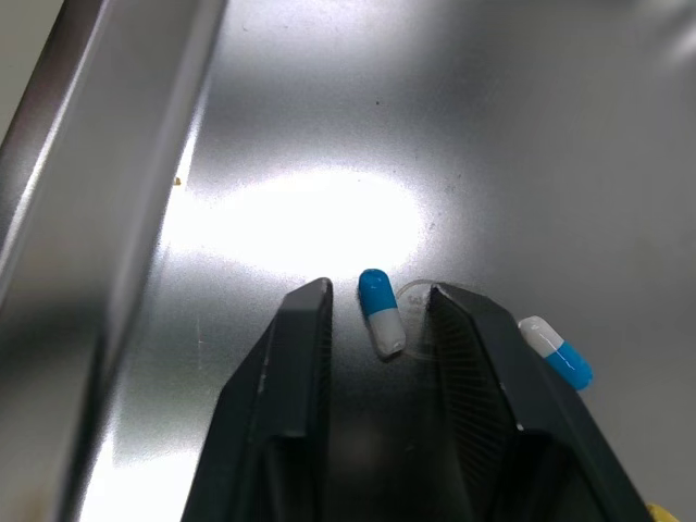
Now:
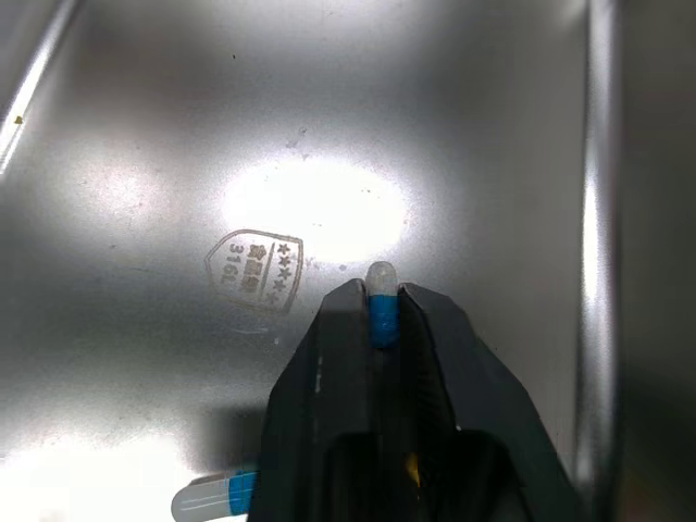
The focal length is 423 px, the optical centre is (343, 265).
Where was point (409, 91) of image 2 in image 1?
[547, 130]
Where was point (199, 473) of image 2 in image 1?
out of view
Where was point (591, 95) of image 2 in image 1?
out of view
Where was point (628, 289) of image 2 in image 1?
out of view
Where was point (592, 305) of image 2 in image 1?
out of view
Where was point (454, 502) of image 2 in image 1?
on the gripper
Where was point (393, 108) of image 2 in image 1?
[534, 147]
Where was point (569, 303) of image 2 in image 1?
out of view
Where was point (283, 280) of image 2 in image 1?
hidden
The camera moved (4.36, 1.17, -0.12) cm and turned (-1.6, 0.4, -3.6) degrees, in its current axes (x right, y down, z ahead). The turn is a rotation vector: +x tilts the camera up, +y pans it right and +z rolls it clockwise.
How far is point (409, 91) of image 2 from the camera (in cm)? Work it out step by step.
Same point in image 1: (547, 130)
Lens distortion: small
With the camera's turn undone = (547, 130) rotated by (1.6, -0.4, 3.6) degrees = (554, 130)
Disparity in x = 554 − 409 = 145 px
Pixels from centre = 554 − 343 = 211 px
Depth = (focal length × move right − pixels from centre × move ahead) ÷ disparity = (423 × 4.36 − 211 × (-0.12)) ÷ 145 = (1844.28 − (-25.32)) ÷ 145 = 1869.6 ÷ 145 = 12.9 cm
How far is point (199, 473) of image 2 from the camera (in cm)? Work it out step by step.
Same point in image 1: out of view, so can't triangulate
Depth ≈ 9.7 cm
